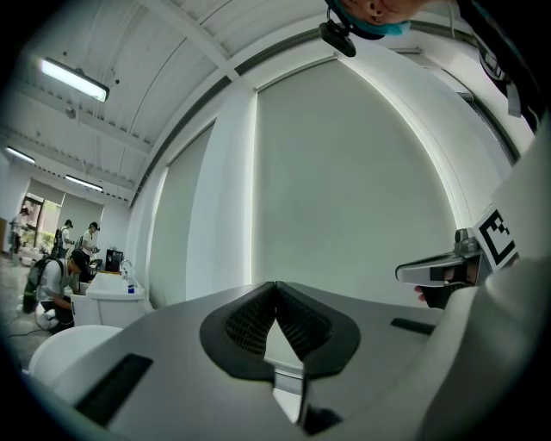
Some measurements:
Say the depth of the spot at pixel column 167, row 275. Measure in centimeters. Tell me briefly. Close to 101.9 centimetres.
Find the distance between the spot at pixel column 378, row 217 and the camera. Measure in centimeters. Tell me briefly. Estimated at 37.1 centimetres.
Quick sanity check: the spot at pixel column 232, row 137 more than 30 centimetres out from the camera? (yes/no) yes
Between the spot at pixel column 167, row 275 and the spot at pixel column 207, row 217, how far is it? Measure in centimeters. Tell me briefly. About 106.8 centimetres, straight-line.
